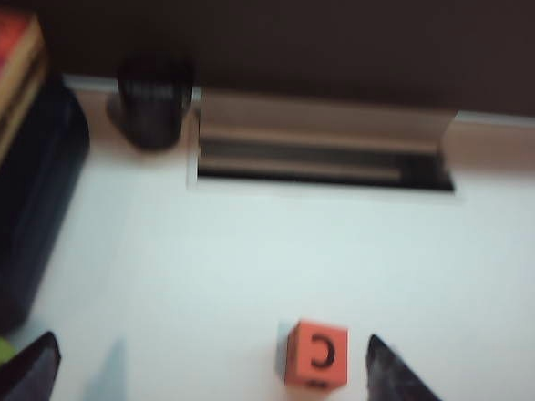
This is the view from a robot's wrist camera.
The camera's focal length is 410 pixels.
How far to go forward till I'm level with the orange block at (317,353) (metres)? 0.209
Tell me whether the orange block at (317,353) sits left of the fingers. Nope
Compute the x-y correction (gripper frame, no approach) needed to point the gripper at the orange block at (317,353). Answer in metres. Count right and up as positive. 0.072, -0.260
